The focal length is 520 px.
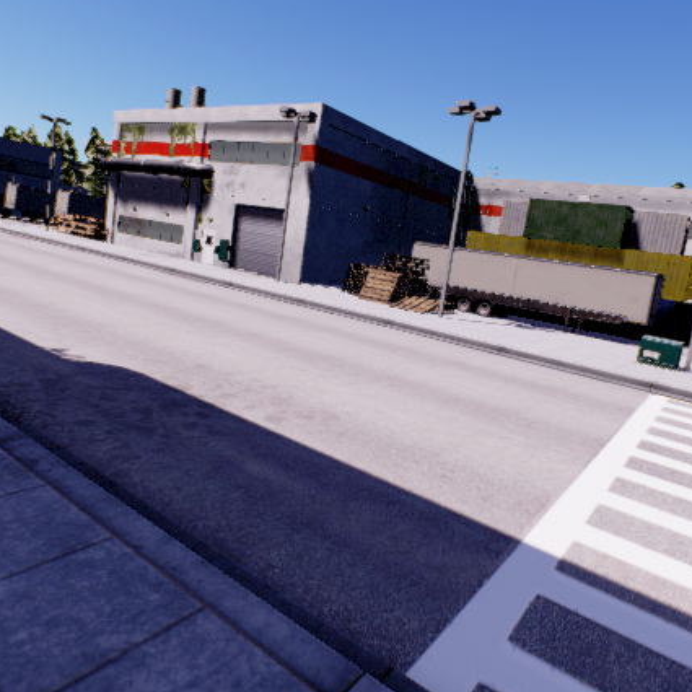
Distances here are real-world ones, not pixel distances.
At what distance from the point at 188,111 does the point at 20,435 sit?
37.7 meters

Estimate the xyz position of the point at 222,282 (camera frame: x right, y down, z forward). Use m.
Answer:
(-6.39, -3.42, 27.85)

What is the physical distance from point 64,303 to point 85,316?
81.5 inches

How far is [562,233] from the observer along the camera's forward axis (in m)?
33.3

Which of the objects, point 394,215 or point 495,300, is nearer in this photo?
point 495,300

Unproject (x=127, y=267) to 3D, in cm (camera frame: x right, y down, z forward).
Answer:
(-1197, -443, 2980)

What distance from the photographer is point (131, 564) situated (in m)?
4.50

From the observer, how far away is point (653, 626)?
4.81 meters

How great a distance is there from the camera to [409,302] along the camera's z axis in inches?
1049

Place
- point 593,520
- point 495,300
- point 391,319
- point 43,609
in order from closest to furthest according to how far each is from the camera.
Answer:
point 43,609 → point 593,520 → point 391,319 → point 495,300

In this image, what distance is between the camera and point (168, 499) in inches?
240

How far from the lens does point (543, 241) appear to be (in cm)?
3436

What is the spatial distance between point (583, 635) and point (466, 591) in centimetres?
106

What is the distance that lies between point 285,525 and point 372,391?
586cm

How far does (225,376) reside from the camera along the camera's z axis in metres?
11.1

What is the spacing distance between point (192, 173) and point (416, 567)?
37.1 metres

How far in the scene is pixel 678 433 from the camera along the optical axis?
11312mm

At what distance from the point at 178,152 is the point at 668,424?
38.3 m

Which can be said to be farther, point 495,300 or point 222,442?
point 495,300

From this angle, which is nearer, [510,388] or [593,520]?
[593,520]

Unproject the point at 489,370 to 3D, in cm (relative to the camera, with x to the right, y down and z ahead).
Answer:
(436, 70, 1545)

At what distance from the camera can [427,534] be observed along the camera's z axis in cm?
595

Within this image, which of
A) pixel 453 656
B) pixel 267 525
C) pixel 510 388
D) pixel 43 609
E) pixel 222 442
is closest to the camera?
pixel 43 609
